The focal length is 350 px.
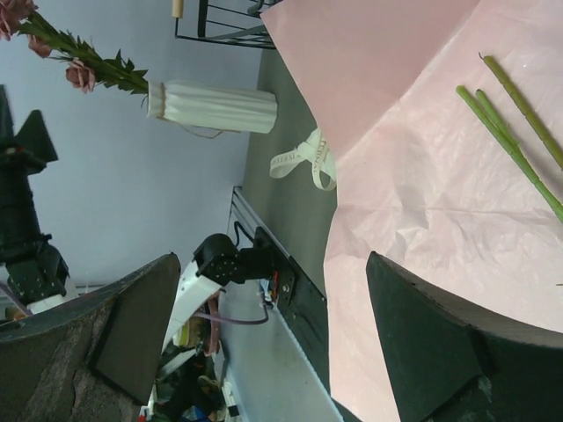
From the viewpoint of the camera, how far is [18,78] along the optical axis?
2.149 ft

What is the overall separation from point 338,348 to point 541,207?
29.0 centimetres

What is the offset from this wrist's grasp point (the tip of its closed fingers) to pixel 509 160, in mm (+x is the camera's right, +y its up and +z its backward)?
(187, 63, -125)

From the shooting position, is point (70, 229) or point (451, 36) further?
point (70, 229)

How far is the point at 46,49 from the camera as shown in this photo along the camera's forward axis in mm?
530

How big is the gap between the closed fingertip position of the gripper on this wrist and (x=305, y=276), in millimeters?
440

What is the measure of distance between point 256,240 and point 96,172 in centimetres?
39.6

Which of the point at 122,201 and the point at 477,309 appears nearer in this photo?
the point at 477,309

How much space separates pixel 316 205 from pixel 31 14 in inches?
20.02

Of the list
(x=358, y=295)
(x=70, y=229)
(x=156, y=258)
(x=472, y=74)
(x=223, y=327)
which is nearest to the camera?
(x=472, y=74)

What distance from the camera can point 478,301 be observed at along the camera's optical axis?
0.30m

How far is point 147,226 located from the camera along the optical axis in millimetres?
875

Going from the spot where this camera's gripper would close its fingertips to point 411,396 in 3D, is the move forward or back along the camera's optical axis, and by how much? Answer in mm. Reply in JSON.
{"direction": "back", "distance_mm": 49}

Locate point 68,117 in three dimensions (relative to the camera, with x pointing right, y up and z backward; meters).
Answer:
(-0.444, 0.201, -0.711)

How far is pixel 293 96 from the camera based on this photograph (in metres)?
0.62

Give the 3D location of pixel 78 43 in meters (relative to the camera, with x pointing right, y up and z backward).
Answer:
(-0.316, 0.266, -0.531)

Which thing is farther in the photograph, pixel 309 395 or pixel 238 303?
pixel 238 303

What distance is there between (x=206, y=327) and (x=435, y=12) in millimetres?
994

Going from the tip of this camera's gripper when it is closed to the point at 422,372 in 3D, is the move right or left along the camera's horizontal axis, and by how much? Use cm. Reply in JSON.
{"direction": "right", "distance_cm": 4.2}

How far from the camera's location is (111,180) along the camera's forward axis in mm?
796

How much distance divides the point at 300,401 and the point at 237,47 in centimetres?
73.9

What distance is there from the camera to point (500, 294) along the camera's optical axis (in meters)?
0.28

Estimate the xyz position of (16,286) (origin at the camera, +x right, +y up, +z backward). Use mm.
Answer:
(-369, -101, -474)

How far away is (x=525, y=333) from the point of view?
0.07 m

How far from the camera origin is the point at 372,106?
37.5 cm

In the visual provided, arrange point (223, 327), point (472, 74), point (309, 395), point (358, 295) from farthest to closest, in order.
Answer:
point (223, 327), point (309, 395), point (358, 295), point (472, 74)

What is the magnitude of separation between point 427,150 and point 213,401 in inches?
131.86
